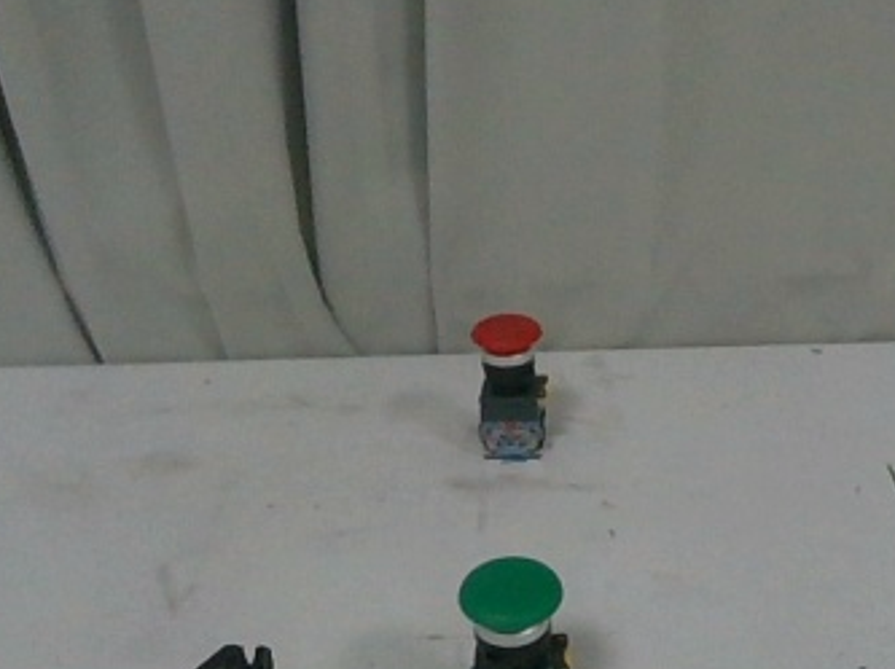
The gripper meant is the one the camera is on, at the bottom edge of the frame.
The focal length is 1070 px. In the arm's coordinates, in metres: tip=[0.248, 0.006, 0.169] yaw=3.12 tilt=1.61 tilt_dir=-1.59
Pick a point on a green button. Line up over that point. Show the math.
Green button: pixel (506, 597)
Going straight down, the gripper lands: below the picture
Error right in the picture ≈ -0.036 m
Error up in the picture ≈ 0.233 m
Picture right, in the arm's axes = (cos(yaw), sin(yaw)) = (cos(3.12), sin(3.12)) = (-1.000, 0.022)
Picture up, in the arm's axes = (-sin(yaw), cos(yaw)) = (-0.022, -1.000)
Move = error right · picture right + error up · picture up = -0.036 · (-1.000, 0.022) + 0.233 · (-0.022, -1.000) = (0.031, -0.234) m
Goal = tip + move = (0.248, 0.006) + (0.031, -0.234) = (0.279, -0.228) m
Length of the move = √(0.031² + (-0.234)²) = 0.236 m
Lined up already (within 0.02 m)? 0.236 ≥ 0.02, so no
